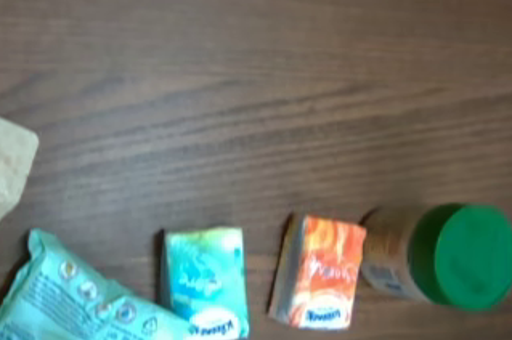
Before the grasp: does the orange-red packet near <320, 257> fit within a 9 cm grip aperture? Answer: Yep
